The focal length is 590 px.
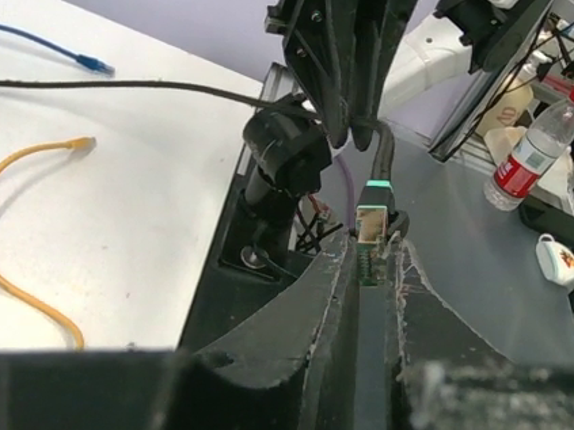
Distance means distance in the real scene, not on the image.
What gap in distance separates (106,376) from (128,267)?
1.915 feet

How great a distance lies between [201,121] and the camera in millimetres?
778

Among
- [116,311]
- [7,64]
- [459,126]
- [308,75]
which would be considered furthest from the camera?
[459,126]

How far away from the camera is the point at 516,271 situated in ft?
2.652

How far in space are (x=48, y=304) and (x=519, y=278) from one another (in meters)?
0.587

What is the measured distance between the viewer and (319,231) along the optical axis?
72.0 cm

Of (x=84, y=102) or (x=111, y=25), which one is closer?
(x=84, y=102)

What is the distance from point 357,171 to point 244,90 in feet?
0.652

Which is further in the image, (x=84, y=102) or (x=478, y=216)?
(x=478, y=216)

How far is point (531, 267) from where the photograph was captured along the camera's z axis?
0.827 metres

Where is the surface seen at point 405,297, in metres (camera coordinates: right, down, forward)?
(0.020, 0.014, 0.100)

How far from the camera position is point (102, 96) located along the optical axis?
0.744 meters

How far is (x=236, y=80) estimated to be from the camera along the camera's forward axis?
34.04 inches

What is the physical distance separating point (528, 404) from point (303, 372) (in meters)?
0.040

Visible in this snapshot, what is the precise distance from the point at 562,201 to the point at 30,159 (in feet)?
2.602

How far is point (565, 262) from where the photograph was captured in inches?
32.37

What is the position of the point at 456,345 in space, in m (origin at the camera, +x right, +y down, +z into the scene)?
(0.023, 0.018, 0.079)

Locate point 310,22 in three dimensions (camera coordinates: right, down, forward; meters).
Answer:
(0.014, -0.115, 0.347)

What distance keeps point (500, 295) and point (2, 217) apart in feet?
1.903

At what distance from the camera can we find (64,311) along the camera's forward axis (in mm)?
552

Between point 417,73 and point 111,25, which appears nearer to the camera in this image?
point 417,73

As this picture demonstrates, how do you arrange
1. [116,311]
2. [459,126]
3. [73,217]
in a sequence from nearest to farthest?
[116,311], [73,217], [459,126]

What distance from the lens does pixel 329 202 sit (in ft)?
2.520
